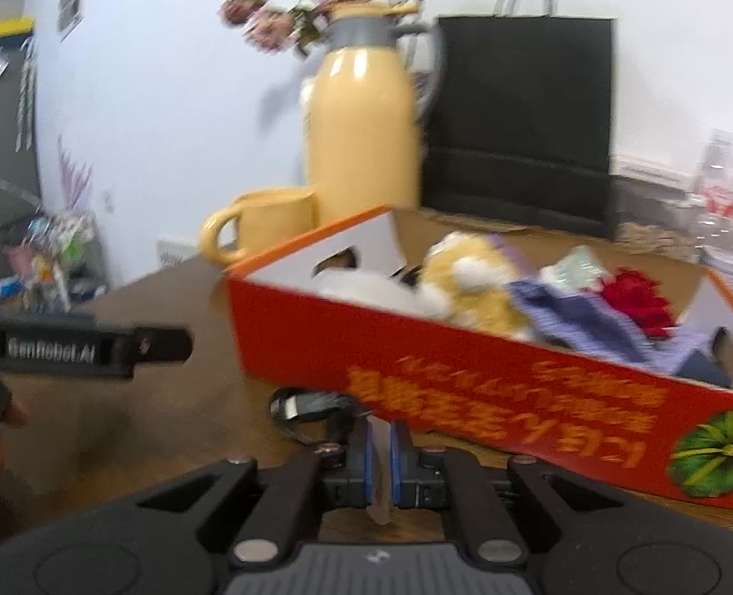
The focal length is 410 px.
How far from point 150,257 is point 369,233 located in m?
1.193

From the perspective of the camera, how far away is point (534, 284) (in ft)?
0.631

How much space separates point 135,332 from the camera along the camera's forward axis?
0.155 meters

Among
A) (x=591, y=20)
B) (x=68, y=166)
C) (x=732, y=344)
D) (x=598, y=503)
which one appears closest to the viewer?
(x=598, y=503)

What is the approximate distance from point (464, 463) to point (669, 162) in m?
0.600

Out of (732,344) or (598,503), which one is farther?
(732,344)

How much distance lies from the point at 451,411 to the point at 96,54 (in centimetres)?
179.0

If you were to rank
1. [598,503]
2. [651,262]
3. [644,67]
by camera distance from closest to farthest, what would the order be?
[598,503] → [651,262] → [644,67]

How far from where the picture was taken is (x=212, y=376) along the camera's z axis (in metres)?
0.264

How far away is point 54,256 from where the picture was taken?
4.368 feet

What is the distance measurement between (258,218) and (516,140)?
13.05 inches

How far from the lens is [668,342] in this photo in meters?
0.185

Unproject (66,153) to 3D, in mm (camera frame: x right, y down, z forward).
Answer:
(-1458, -733, 1535)

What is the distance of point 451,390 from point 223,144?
0.939 metres

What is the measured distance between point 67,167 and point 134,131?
2.707ft

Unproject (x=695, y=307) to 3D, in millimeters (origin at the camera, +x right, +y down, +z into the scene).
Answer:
(290, 2, 282)

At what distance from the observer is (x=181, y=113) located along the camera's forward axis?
97.9cm

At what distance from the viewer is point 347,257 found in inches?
13.76

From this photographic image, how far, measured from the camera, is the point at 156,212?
3.909ft

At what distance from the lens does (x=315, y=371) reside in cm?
22.8

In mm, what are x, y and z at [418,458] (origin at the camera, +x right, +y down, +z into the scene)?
(13, 40, 97)

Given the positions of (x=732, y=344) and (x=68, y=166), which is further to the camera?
(x=68, y=166)

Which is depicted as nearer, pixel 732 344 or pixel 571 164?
pixel 732 344
